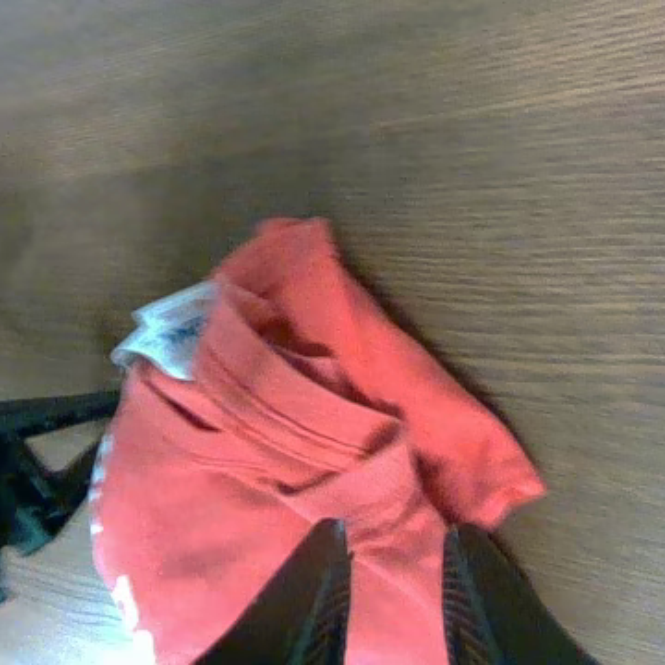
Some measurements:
In the left-right direction, how far is the fabric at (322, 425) from the fingers? Roughly is fine. Reply in plain English.

From here, 3 centimeters to the left.

how much further does the gripper need to advance to be level with the fabric
Roughly is fine. Reply in plain English.

11 centimeters ahead.

